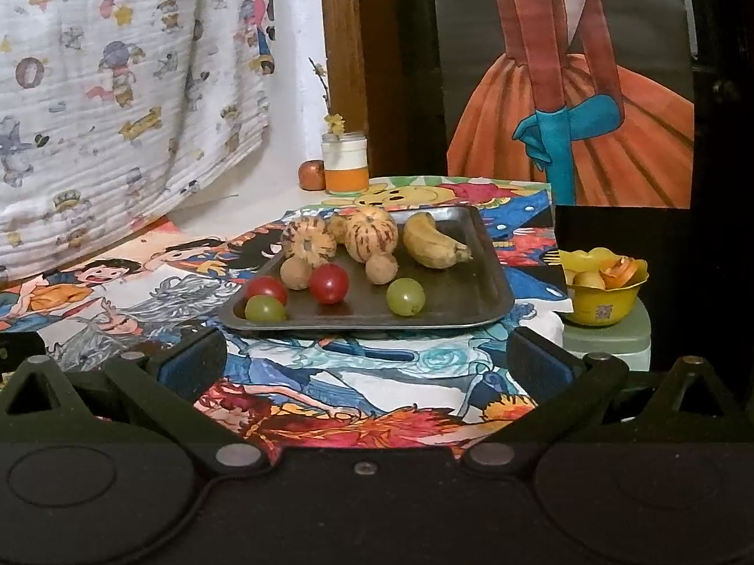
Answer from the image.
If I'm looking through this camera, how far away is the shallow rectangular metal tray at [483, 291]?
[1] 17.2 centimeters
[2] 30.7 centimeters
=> [2]
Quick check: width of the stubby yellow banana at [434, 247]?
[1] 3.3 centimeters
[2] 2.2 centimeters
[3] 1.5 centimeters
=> [1]
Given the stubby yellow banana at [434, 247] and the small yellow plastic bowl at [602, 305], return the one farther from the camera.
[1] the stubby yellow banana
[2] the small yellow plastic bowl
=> [2]
